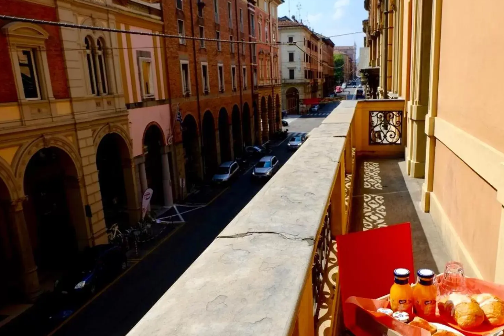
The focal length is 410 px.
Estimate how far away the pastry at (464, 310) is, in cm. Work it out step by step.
Edges: (440, 296), (482, 323)
Real size: about 25.1 cm
Size in pixels = sqrt((482 - 440)^2 + (323 - 296)^2) = 50 px
Distance = focal length * real size / size in pixels = 410 * 25.1 / 50 = 205.8 cm
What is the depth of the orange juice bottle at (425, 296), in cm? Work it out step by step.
Edges: (425, 268), (425, 318)
Real size: about 26.7 cm
Size in pixels = 318 - 268 = 50 px
Distance = focal length * real size / size in pixels = 410 * 26.7 / 50 = 218.9 cm
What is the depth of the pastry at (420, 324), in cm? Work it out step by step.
Edges: (412, 319), (436, 330)
Real size: about 12.9 cm
Size in pixels = sqrt((436 - 412)^2 + (330 - 319)^2) = 26 px
Distance = focal length * real size / size in pixels = 410 * 12.9 / 26 = 203.4 cm
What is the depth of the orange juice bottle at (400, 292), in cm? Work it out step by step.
Edges: (400, 268), (401, 311)
Real size: about 22.9 cm
Size in pixels = sqrt((401 - 400)^2 + (311 - 268)^2) = 43 px
Distance = focal length * real size / size in pixels = 410 * 22.9 / 43 = 218.3 cm
